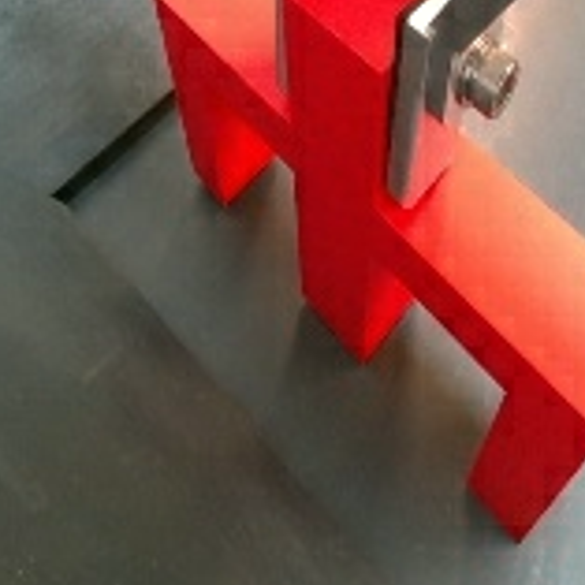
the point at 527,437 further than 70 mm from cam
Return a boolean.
True
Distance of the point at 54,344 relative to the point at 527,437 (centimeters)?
Approx. 12.5 cm.
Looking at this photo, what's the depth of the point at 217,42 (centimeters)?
Approx. 17.1 cm.
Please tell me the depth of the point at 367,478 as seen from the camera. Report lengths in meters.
Approx. 0.185 m.
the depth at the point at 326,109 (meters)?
Approx. 0.139 m.
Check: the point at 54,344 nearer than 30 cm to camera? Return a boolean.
True
